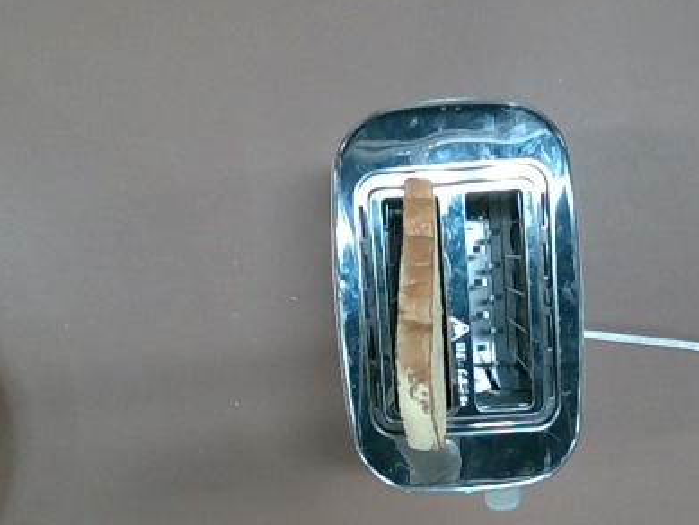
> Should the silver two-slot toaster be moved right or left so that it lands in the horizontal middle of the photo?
left
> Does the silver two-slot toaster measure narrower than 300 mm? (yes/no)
yes
